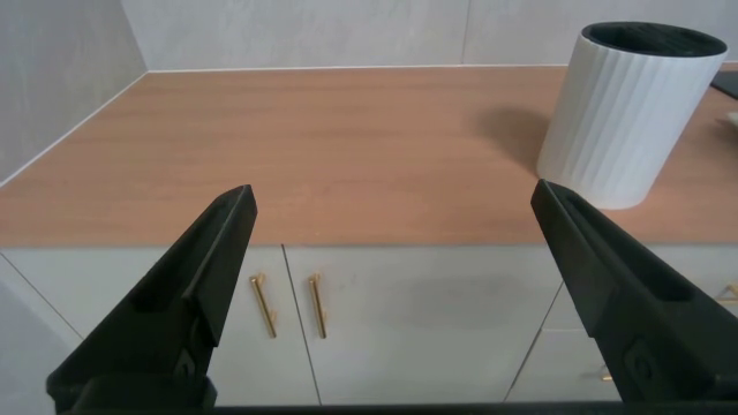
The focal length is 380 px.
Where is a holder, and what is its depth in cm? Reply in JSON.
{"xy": [629, 115], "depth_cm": 41.8}
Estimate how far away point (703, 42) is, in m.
0.419
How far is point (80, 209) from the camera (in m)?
0.510
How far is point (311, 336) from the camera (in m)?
0.649
